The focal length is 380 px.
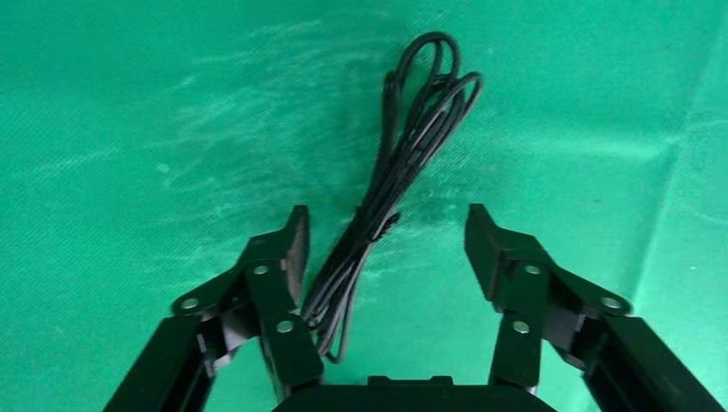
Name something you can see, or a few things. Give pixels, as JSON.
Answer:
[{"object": "thin bundled black cable", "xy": [395, 172]}]

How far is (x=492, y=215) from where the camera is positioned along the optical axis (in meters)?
0.178

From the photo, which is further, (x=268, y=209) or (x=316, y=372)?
(x=268, y=209)

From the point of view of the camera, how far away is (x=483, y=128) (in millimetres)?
164

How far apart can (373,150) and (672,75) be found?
144 mm

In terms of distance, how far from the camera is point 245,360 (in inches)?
7.05

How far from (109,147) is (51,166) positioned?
2.2 cm

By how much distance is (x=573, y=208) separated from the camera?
0.184 m

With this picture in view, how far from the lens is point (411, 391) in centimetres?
7.1

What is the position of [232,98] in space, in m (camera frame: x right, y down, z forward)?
(-0.051, -0.043, 0.143)

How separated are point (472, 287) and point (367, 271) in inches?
2.19

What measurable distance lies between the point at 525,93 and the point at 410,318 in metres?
0.117

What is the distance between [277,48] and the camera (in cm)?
14.0

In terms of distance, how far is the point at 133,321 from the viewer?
16.2 centimetres

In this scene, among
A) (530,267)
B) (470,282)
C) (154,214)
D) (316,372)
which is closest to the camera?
(316,372)

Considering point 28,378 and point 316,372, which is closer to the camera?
point 316,372

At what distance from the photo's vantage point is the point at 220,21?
134 millimetres

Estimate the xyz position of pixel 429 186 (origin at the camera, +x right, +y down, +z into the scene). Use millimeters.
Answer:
(28, -11, 168)
